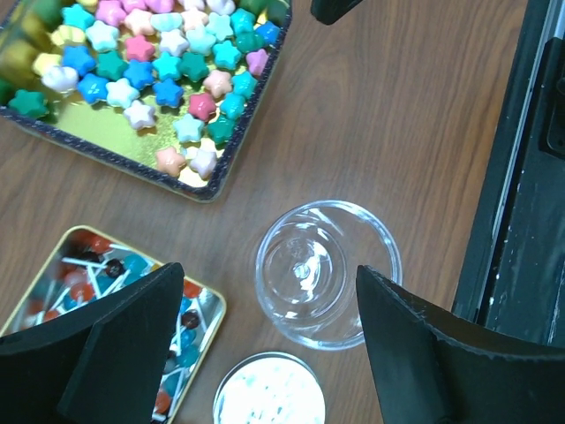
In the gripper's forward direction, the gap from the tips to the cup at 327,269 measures 7.8cm.
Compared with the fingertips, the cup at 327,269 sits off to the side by 4.1cm right.
